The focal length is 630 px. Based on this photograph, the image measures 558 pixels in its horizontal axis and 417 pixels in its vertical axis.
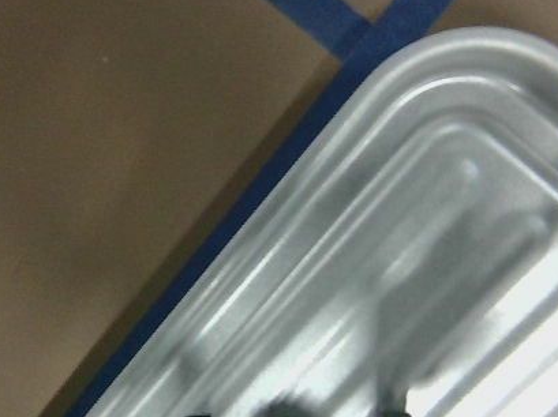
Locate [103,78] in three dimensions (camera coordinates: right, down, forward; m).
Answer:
(-0.041, -0.030, 0.146)

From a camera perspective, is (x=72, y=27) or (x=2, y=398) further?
(x=2, y=398)

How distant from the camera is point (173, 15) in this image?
0.142 meters

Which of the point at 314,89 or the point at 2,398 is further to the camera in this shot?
the point at 2,398

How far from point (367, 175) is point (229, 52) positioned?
0.041 metres

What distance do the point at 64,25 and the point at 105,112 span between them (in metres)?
0.022

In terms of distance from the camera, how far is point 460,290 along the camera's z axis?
147 mm

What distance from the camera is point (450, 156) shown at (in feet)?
0.464

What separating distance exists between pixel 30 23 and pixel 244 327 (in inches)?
3.43

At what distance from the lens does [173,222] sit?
0.151 metres

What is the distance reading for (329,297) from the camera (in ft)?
0.492

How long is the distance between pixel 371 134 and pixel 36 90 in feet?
0.258

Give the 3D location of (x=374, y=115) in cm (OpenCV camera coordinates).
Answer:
(2.1, -2.0, 13.9)

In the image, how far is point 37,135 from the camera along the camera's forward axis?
15.0 centimetres

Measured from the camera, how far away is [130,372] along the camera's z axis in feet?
0.496

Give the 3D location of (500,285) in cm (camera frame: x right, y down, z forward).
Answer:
(5.0, 1.8, 14.6)

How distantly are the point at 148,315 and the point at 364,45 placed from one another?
0.270 feet

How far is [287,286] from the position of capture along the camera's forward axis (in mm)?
150

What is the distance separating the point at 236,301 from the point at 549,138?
7.8 cm

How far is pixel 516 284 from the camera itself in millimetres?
146
